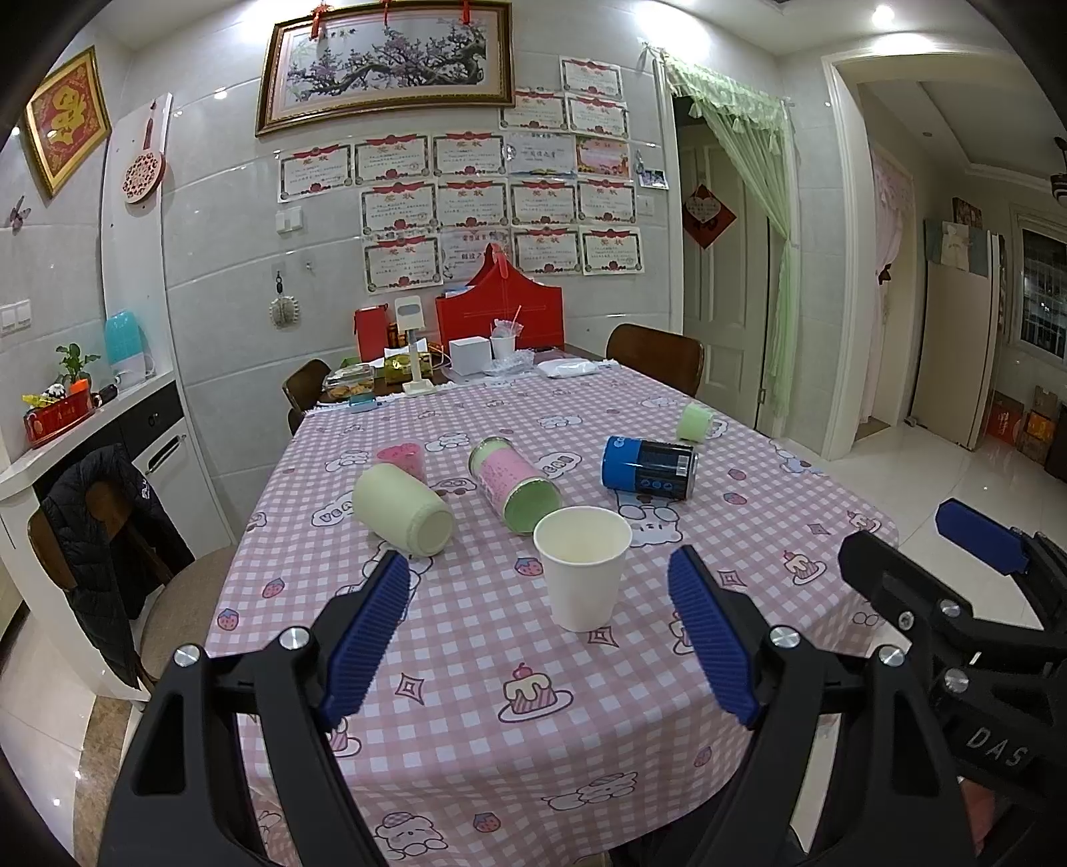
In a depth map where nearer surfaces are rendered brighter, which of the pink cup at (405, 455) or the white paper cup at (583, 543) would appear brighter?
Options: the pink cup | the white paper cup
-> the white paper cup
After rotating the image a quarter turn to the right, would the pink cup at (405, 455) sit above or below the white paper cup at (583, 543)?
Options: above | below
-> above
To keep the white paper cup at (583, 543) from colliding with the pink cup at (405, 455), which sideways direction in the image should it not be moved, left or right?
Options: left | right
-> left
